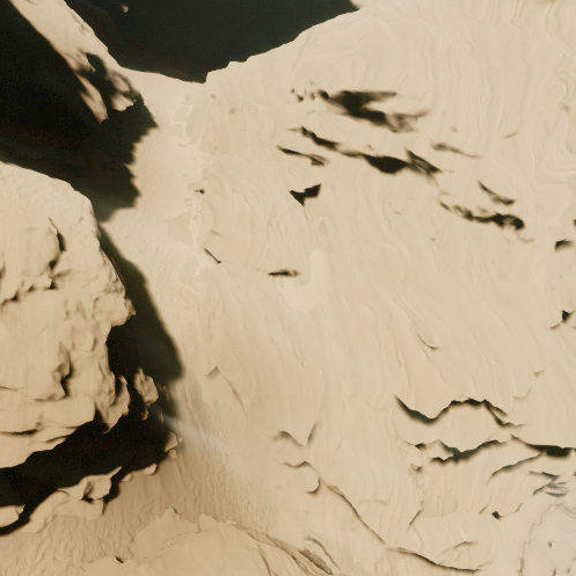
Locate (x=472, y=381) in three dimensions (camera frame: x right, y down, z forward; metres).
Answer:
(14.06, 7.06, 28.15)

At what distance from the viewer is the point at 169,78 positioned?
5854cm

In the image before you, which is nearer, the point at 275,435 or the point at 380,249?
the point at 275,435

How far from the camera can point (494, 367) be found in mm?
28580

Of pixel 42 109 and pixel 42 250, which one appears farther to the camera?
pixel 42 109

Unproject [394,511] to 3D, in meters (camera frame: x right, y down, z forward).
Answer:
(7.95, 16.41, 28.32)

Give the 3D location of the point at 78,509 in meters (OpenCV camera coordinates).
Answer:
(-9.38, 9.87, 17.92)

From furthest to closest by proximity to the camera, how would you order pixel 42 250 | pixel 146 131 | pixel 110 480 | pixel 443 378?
pixel 146 131, pixel 443 378, pixel 110 480, pixel 42 250

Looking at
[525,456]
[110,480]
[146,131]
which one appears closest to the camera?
[110,480]

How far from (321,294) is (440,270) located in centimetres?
1124

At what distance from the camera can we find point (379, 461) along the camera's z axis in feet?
90.2

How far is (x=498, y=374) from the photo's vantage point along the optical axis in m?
28.6

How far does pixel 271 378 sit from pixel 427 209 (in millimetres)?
21146

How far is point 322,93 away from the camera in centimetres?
3357

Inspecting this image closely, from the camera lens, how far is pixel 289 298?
29.6 meters

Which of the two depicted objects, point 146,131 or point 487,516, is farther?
point 146,131

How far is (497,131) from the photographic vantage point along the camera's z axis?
105ft

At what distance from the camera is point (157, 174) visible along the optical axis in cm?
3567

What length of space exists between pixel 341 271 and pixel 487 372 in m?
13.9

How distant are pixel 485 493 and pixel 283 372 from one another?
69.2 feet

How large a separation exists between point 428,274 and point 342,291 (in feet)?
26.2

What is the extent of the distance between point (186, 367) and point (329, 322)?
36.5 ft

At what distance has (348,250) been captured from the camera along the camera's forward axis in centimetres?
3284
